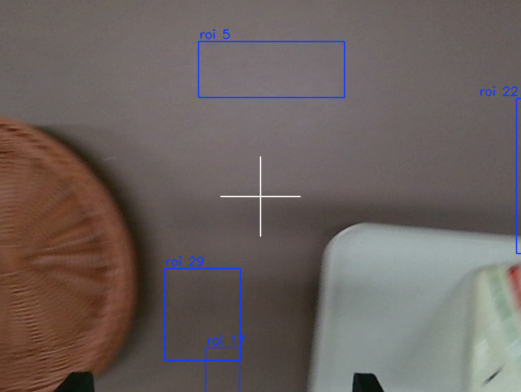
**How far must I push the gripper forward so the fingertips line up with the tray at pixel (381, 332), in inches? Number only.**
10.8

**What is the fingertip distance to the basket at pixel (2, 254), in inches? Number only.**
16.0

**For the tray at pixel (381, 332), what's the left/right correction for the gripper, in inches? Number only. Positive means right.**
+5.5

